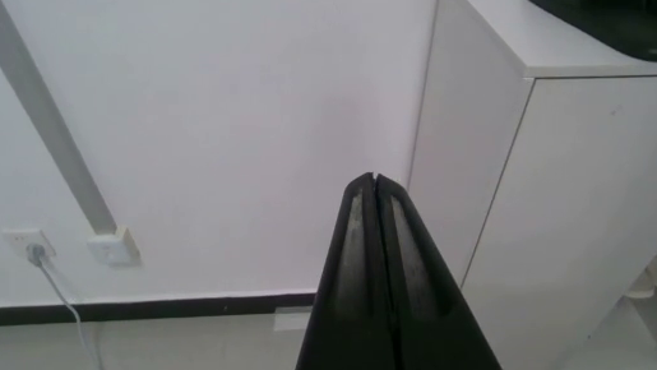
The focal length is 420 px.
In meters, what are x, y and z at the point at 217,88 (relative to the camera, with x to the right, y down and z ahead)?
(-0.157, -0.136, 0.606)

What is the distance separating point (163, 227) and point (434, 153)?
0.510 meters

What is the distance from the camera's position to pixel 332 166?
705 mm

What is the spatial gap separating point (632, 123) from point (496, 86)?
11.5cm

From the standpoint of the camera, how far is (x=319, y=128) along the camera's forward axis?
654 mm

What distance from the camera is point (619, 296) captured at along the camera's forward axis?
549 millimetres

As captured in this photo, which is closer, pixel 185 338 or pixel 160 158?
pixel 160 158

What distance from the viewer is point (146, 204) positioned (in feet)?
2.432

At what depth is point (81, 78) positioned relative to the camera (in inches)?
23.19

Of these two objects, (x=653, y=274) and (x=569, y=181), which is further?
(x=653, y=274)

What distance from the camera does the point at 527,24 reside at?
0.377 meters

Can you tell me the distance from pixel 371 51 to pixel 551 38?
26.7 cm

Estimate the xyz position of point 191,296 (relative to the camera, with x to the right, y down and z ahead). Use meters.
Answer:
(-0.302, 0.248, 0.924)

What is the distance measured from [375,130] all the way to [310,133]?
102 mm

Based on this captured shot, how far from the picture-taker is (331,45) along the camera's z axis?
0.574 meters

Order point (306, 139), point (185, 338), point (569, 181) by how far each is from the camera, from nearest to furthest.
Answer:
point (569, 181) < point (306, 139) < point (185, 338)

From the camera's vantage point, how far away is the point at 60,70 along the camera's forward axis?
58.2cm

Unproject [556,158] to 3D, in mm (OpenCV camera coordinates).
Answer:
(202, -23, 364)

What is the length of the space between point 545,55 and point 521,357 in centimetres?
52.4

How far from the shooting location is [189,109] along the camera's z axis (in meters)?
0.624

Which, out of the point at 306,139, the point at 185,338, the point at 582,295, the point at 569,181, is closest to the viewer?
the point at 569,181

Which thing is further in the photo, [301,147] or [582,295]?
[301,147]

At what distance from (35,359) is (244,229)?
56.9 centimetres
